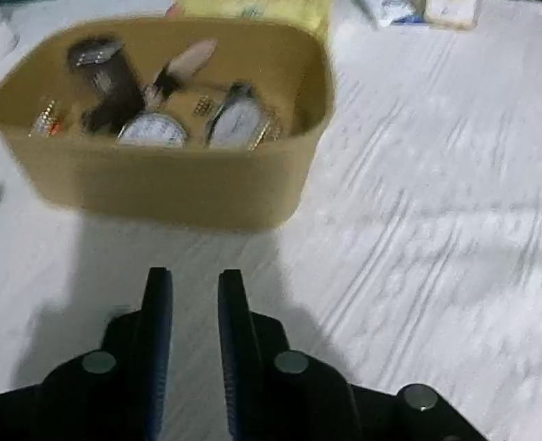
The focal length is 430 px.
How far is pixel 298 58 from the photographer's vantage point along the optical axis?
22.5 cm

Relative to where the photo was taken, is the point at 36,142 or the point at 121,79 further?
the point at 121,79

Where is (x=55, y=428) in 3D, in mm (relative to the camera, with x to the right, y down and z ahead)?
(-34, 37, 58)

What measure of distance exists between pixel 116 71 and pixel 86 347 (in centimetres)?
12.2

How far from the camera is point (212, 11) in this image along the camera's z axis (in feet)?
0.924

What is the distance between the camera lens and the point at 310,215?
0.202 m

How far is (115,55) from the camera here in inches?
6.75

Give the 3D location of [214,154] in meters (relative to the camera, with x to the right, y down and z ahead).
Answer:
(-0.020, -0.024, 0.151)

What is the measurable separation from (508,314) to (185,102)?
0.703 feet

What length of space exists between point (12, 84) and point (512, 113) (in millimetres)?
323

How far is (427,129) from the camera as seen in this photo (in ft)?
0.810

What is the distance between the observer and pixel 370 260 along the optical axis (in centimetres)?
18.6

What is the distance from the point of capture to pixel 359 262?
0.607 ft

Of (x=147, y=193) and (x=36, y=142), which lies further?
(x=147, y=193)

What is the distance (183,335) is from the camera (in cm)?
16.0

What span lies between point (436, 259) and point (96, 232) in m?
0.161

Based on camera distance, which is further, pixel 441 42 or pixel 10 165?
pixel 441 42

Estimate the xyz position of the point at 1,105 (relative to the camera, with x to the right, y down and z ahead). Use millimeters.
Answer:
(-134, -56, 174)

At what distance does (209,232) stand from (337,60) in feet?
0.594

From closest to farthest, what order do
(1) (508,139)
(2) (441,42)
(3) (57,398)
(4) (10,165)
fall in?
1. (3) (57,398)
2. (4) (10,165)
3. (1) (508,139)
4. (2) (441,42)

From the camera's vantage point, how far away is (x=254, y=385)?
0.265 ft

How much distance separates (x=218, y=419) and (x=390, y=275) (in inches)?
3.66

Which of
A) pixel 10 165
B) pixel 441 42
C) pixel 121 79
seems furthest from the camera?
pixel 441 42
